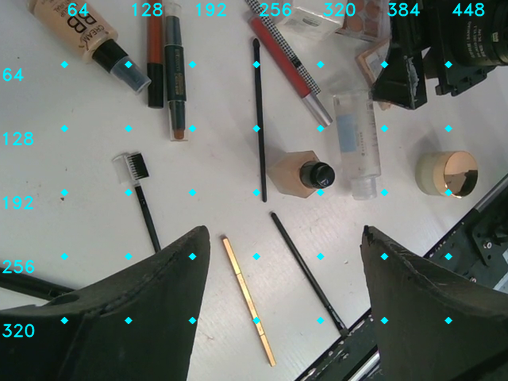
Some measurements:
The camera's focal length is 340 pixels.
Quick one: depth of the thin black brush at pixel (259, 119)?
roughly 13.8 inches
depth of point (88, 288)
roughly 3.4 inches
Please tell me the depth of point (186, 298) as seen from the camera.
roughly 4.6 inches
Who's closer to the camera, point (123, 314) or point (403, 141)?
point (123, 314)
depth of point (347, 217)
roughly 15.4 inches
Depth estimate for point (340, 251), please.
roughly 15.4 inches
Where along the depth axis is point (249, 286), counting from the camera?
roughly 14.3 inches
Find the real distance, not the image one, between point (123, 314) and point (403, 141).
roughly 15.9 inches
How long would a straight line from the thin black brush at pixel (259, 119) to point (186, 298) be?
roughly 10.2 inches
